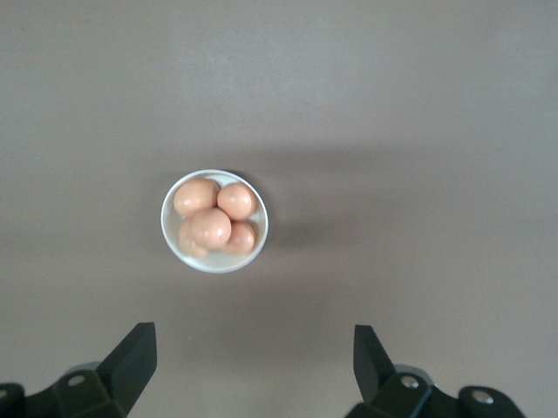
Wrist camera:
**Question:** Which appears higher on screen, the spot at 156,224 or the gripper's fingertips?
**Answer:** the spot at 156,224

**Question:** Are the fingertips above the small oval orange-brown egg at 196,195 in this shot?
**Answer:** no

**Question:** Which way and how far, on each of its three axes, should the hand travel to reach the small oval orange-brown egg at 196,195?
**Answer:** left by 0.079 meters / up by 0.052 meters / forward by 0.212 meters

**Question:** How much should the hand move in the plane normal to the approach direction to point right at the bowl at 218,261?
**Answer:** left by 0.061 meters / down by 0.028 meters

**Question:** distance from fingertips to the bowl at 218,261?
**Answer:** 0.241 meters

